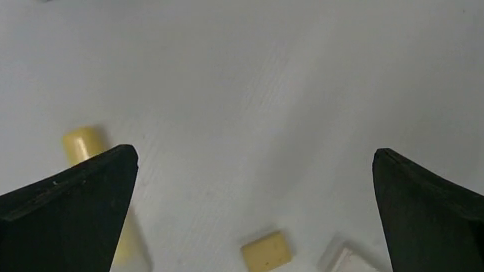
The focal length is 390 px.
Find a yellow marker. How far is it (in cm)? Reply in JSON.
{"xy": [83, 143], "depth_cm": 27.9}
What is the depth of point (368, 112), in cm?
30.9
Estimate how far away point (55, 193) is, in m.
0.096
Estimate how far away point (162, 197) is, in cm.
29.3
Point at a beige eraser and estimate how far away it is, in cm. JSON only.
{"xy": [267, 253], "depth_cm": 28.1}
